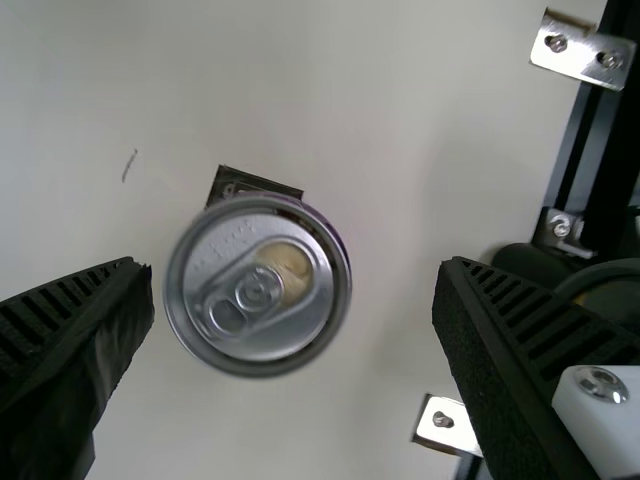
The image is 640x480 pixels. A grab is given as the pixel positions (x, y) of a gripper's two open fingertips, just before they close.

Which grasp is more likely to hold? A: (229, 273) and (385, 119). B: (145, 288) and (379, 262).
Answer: B

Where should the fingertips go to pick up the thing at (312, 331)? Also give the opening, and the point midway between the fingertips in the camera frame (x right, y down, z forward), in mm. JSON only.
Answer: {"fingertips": [[168, 230], [359, 317]], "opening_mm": 77, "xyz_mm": [-20, 15, 144]}

